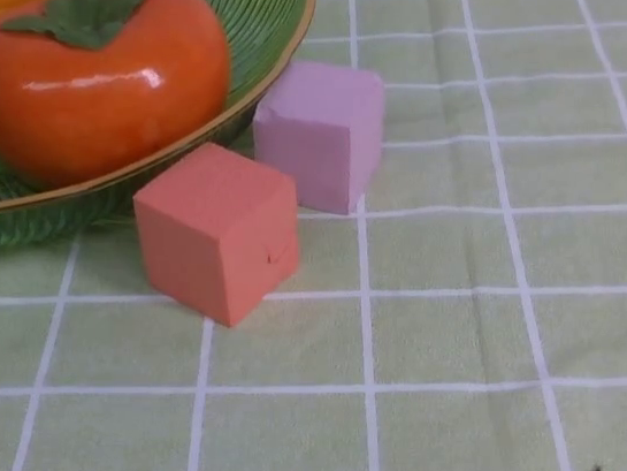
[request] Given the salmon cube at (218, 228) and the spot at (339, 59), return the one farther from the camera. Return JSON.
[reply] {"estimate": "spot at (339, 59)"}
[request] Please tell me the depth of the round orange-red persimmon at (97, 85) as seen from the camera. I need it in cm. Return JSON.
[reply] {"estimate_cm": 32}
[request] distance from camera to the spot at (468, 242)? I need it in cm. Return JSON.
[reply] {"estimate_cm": 34}
